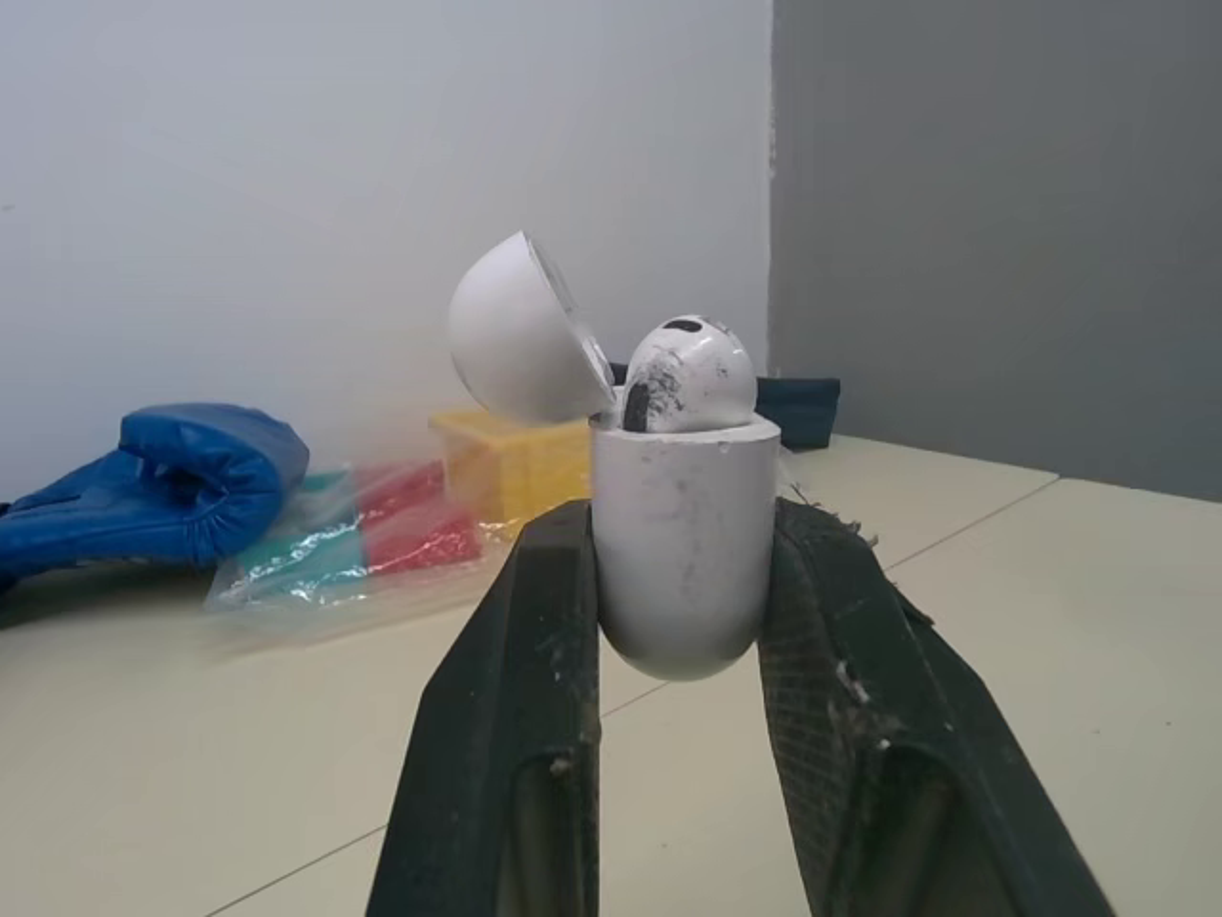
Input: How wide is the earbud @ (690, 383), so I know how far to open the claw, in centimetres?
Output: 1.4cm
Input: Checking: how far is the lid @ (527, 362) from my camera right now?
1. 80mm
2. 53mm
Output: 1
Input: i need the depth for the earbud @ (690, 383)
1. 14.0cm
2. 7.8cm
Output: 2
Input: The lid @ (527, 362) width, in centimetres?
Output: 1.4cm
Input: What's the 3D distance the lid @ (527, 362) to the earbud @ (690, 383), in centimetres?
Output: 1.7cm
